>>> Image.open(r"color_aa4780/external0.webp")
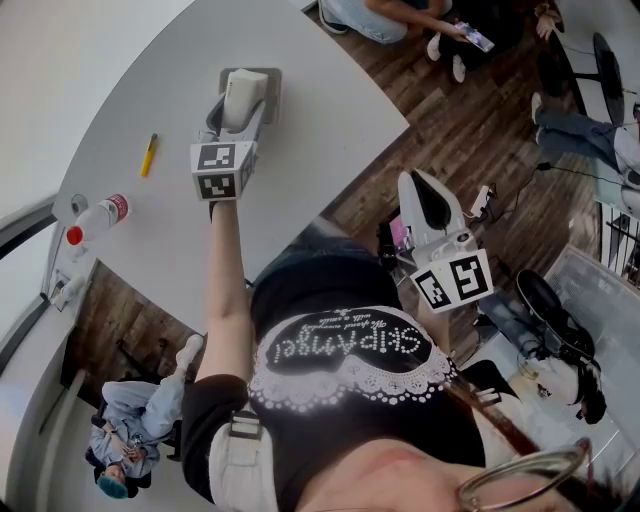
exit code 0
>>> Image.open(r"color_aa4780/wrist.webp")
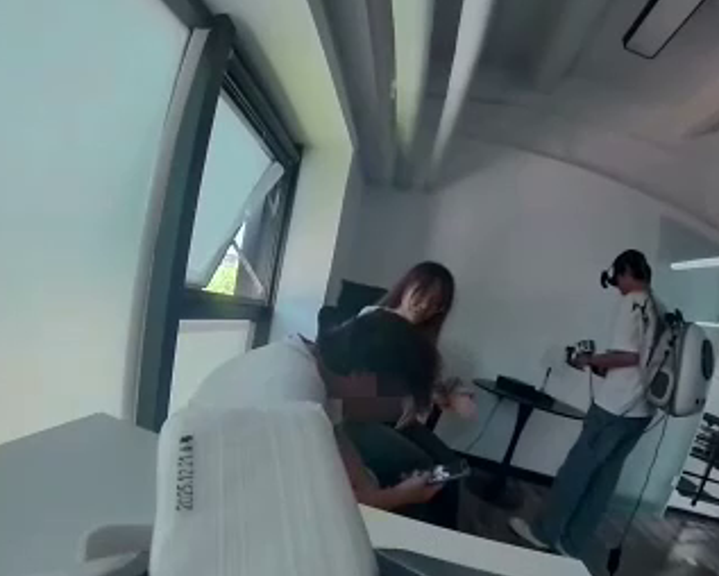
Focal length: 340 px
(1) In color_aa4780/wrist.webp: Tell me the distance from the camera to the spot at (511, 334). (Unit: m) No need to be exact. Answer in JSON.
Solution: {"estimate_m": 2.5}
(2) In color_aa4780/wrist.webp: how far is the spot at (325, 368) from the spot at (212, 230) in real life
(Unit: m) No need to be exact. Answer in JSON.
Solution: {"estimate_m": 1.1}
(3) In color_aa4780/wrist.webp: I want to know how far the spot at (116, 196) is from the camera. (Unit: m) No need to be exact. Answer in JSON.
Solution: {"estimate_m": 0.7}
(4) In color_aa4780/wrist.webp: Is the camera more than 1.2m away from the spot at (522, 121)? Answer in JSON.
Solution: {"estimate": true}
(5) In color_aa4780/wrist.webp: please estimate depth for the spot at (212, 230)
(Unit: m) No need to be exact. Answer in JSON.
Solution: {"estimate_m": 1.5}
